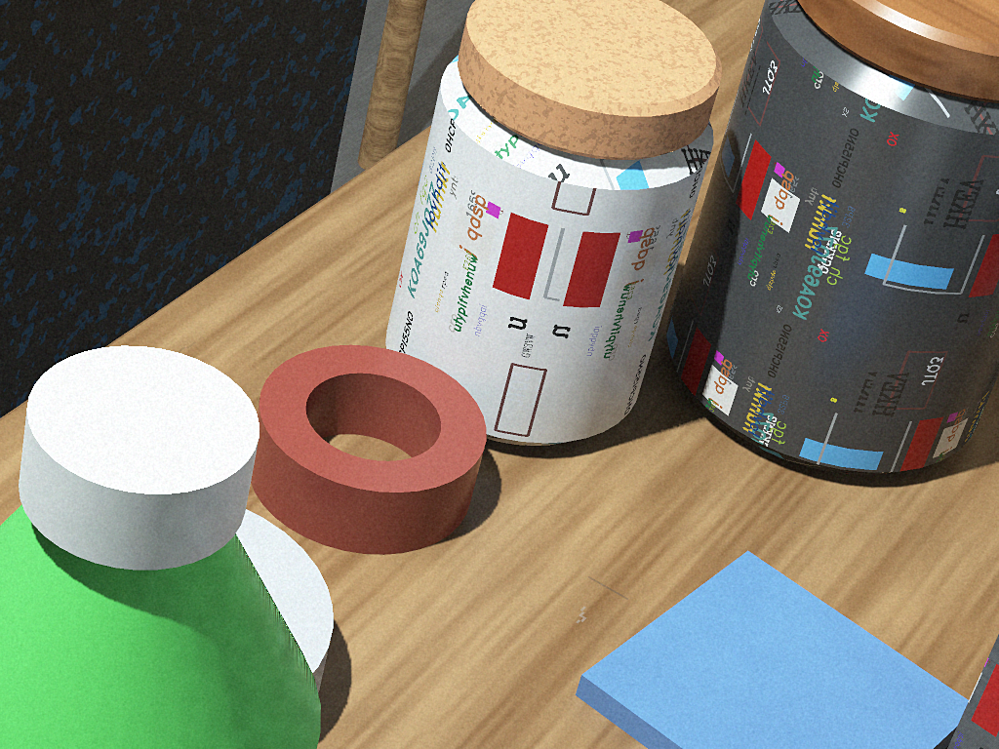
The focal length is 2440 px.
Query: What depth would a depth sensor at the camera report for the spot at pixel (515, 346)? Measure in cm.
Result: About 57.7 cm.
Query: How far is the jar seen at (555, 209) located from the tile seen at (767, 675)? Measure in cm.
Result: About 11.5 cm.
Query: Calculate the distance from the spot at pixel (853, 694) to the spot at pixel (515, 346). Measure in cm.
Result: About 11.3 cm.
